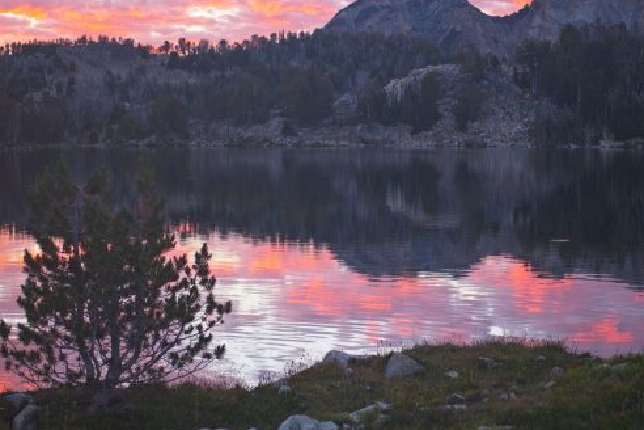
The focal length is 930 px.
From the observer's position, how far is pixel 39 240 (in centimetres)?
2284

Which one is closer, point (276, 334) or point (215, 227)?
point (276, 334)

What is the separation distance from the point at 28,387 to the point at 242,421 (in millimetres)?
10064

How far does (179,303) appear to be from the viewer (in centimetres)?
2272

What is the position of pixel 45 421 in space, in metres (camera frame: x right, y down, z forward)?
(-6.24, 4.67, 21.38)

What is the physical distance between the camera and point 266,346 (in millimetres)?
33146

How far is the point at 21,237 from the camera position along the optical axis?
6648 cm

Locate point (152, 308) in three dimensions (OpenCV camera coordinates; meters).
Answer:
(-4.12, 2.29, 22.95)

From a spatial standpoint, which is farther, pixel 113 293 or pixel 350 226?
pixel 350 226

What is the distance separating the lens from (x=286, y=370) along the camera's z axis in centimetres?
2914

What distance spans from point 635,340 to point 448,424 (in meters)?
16.6

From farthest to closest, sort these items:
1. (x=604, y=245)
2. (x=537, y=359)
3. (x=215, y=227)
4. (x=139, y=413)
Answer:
(x=215, y=227) → (x=604, y=245) → (x=537, y=359) → (x=139, y=413)

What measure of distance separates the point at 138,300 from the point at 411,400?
22.9 ft

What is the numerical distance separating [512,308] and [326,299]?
8.59 meters

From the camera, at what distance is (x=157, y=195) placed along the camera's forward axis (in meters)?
23.9

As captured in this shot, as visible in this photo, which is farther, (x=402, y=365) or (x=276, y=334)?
(x=276, y=334)

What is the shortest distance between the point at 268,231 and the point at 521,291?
30.5 m

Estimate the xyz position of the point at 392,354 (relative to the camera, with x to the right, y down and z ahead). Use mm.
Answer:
(1966, 3917, 25877)

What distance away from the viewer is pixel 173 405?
2190cm

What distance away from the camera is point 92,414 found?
2143cm

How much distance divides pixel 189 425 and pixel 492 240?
154ft

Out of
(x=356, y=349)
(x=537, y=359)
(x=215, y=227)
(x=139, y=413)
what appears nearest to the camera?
(x=139, y=413)

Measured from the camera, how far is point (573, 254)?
5688 cm
